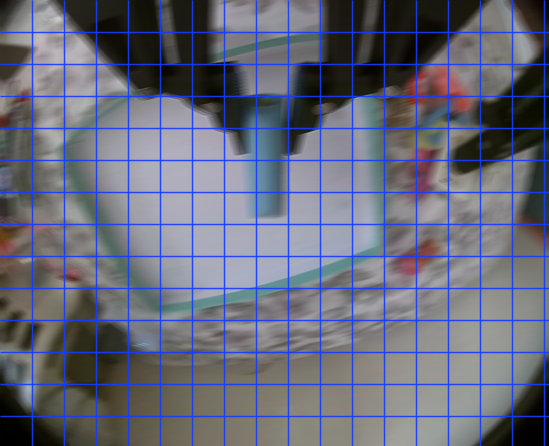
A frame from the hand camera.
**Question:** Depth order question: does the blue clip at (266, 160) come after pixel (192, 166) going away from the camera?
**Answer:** no

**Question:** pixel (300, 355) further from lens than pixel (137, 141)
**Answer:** yes

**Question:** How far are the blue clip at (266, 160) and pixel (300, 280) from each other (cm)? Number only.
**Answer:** 16.9

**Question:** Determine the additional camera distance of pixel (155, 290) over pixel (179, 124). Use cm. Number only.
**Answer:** 6.8

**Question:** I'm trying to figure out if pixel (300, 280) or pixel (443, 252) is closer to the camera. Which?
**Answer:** pixel (300, 280)

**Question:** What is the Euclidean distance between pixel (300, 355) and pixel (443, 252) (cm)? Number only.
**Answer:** 36.5

